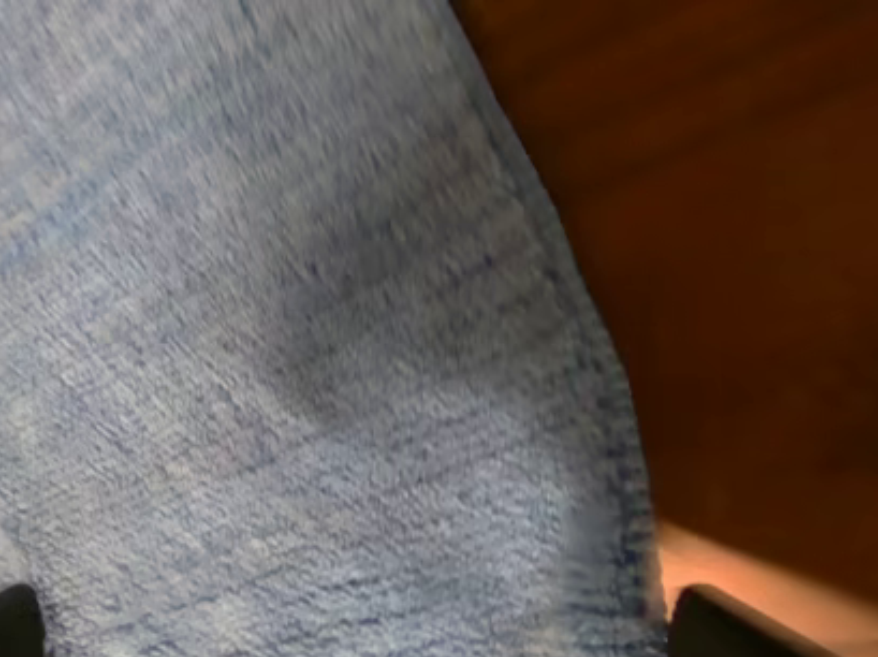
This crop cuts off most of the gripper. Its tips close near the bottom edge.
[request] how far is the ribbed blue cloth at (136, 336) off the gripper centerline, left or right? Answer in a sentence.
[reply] The horizontal offset in the image from the tool tip to the ribbed blue cloth is 0.05 meters to the left.
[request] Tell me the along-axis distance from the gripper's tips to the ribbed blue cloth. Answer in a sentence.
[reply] Projected onto the approach axis, the distance from the fingertips to the ribbed blue cloth comes to 0.07 meters.
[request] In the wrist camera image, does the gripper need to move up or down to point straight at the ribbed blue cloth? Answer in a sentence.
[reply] For the fingers to point right at the ribbed blue cloth, the wrist-cam view says move up.
